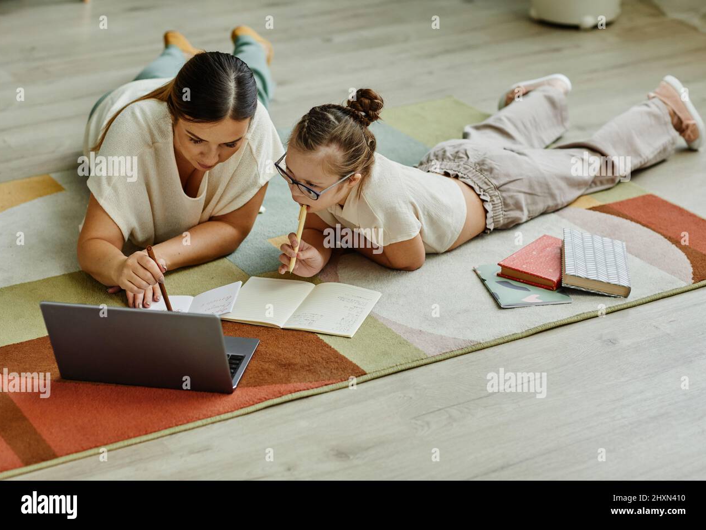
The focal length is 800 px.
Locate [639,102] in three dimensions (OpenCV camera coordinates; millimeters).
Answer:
(1072, -606, 3013)

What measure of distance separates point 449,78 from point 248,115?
1760mm

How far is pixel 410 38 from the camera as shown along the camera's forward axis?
3797mm

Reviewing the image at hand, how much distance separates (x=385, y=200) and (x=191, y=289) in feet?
1.65

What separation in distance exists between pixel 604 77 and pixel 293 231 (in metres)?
1.73

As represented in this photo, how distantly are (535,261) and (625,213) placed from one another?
0.47m

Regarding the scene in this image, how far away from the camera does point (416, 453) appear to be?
1.44m

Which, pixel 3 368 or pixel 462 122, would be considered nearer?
pixel 3 368

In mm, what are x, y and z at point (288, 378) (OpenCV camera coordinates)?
(-128, 226, 1608)

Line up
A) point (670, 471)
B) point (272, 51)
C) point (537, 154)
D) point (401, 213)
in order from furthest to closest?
1. point (272, 51)
2. point (537, 154)
3. point (401, 213)
4. point (670, 471)

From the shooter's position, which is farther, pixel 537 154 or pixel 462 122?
pixel 462 122

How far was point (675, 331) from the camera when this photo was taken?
5.82 feet

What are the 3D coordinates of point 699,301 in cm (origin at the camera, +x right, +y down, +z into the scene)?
(81, 8, 187)

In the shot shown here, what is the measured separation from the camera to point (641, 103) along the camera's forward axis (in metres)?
2.81

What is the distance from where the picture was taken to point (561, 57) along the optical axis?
11.6 ft

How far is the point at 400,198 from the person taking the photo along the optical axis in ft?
6.14

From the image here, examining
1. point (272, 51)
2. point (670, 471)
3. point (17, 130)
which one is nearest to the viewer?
point (670, 471)

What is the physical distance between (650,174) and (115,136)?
1.61m

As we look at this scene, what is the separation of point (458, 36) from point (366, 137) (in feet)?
7.33

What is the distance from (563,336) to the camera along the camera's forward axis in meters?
1.76

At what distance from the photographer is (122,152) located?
71.7 inches

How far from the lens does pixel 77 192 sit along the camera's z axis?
2381 millimetres

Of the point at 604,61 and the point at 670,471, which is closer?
the point at 670,471
